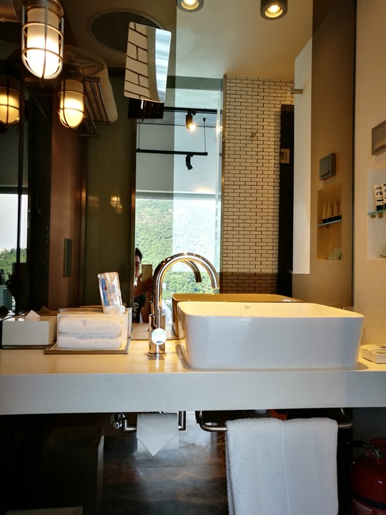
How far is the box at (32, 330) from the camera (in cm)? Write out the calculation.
Edge pixels: (1, 332), (56, 331)
True span ≈ 17.2 cm
Span in pixels = √((56 - 1)² + (332 - 331)²) = 55 px
Focal length ≈ 400 px
Depth = focal length · true span / span in pixels = 400 · 17.2 / 55 = 125.1 cm
